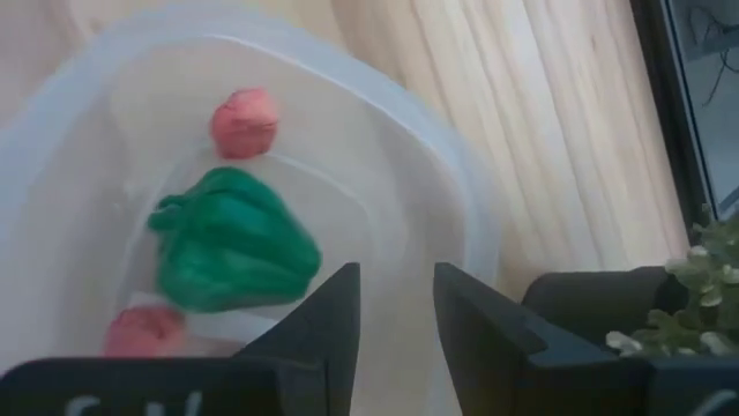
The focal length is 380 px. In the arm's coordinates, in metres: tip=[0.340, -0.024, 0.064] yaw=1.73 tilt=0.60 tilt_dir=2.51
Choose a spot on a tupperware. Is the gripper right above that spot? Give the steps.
Tupperware: pixel (463, 208)
Going straight down, the gripper lands at: (317, 257)
Offset right in the image ≈ 0.091 m
Offset up in the image ≈ 0.026 m
Image right, in the arm's axes = (cos(yaw), sin(yaw)) = (cos(1.73), sin(1.73)) = (-0.159, 0.987)
Image up, in the arm's axes = (-sin(yaw), cos(yaw)) = (-0.987, -0.159)
Move = offset right × image right + offset up × image up = 0.091 × (-0.159, 0.987) + 0.026 × (-0.987, -0.159) = (-0.040, 0.086) m
New position = tip + move = (0.340, -0.024) + (-0.040, 0.086) = (0.300, 0.062) m
Length of the move = √((-0.040)² + 0.086²) = 0.095 m
Lined up (within 0.02 m)? 0.095 ≥ 0.02, so no
